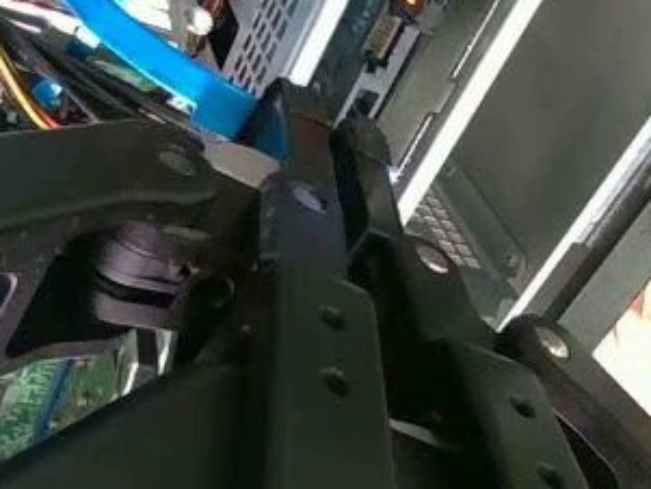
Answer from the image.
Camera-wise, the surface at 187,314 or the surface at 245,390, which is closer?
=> The surface at 245,390.
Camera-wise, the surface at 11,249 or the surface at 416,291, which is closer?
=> The surface at 11,249.
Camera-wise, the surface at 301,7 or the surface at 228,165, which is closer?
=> The surface at 228,165.
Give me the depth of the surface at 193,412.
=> 81 mm.
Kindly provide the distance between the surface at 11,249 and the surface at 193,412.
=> 26 mm.
